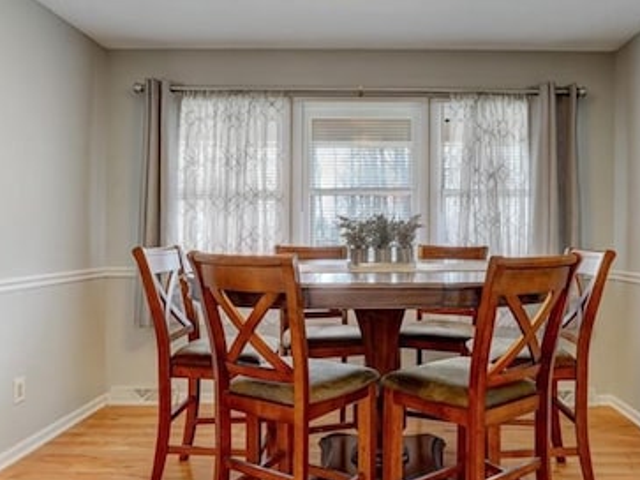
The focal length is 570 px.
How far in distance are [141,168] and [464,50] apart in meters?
2.19

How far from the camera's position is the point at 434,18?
3.12m

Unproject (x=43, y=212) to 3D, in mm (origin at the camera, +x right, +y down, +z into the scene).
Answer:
(-1474, -146, 3239)

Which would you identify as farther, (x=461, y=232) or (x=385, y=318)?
(x=461, y=232)

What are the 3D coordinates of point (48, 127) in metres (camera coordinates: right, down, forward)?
(-1.47, -0.61, 3.29)

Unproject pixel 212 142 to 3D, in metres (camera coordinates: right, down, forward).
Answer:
(-0.67, -0.62, 3.72)

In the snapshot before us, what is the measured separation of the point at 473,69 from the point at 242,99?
4.93 ft

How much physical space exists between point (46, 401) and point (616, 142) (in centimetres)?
370

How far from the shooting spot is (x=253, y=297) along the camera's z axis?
1.75 metres

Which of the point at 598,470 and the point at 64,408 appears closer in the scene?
the point at 598,470

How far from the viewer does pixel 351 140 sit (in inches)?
148

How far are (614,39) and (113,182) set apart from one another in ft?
10.8

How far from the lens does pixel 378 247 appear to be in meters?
2.54

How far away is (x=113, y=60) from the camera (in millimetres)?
3860

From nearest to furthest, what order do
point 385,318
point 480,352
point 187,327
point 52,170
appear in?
1. point 480,352
2. point 385,318
3. point 187,327
4. point 52,170

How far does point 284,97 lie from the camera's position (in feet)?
12.2

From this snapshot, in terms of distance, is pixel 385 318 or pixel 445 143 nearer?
pixel 385 318

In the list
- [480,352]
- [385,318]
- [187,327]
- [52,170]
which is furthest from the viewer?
[52,170]

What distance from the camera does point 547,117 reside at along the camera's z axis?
3.43 metres

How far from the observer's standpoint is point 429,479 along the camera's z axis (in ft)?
6.41

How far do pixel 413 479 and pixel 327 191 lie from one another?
80.8 inches

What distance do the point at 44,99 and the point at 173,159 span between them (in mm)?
769

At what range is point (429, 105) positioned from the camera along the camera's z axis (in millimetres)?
3654
